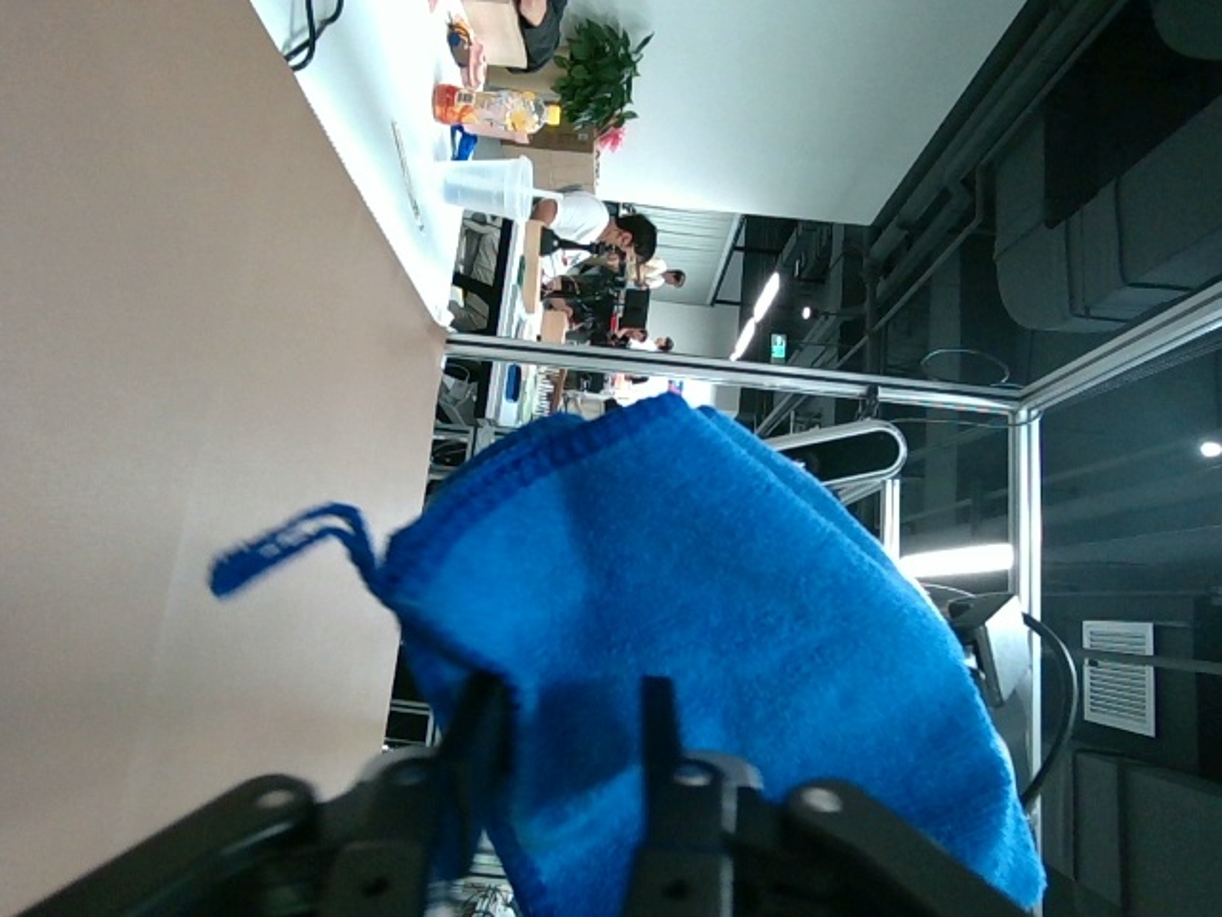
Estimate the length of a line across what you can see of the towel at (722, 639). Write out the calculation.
Physical size ≈ 11.2 cm
Edges: (499, 855), (851, 516)
Apparent size = √((851 - 499)² + (855 - 516)²) = 489 px
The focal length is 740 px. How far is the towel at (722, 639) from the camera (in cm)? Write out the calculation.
Distance from the camera = focal length × physical size / apparent size = 740 × 11.2 / 489 = 16.9 cm
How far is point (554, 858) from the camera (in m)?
0.156
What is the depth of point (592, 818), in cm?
15.8
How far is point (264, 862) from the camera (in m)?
0.102
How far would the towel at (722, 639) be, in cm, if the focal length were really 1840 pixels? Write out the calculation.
Distance from the camera = focal length × physical size / apparent size = 1840 × 11.2 / 489 = 42.1 cm
